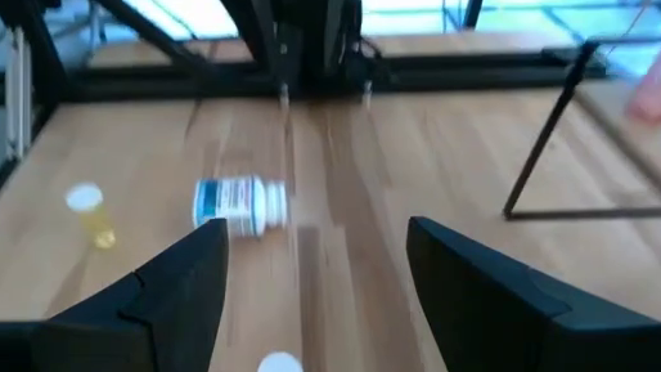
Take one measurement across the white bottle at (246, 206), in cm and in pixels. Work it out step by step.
Actual size ≈ 8.2 cm
Opposite edges: (193, 206), (286, 206)
Apparent size = 286 − 193 = 93 px
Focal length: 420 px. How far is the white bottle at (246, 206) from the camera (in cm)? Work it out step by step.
Distance from the camera = focal length × actual size / apparent size = 420 × 8.2 / 93 = 37.0 cm
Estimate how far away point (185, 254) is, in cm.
8.2
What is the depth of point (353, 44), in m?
0.55
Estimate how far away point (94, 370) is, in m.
0.04
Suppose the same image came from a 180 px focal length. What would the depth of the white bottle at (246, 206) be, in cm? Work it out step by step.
Distance from the camera = focal length × actual size / apparent size = 180 × 8.2 / 93 = 15.9 cm
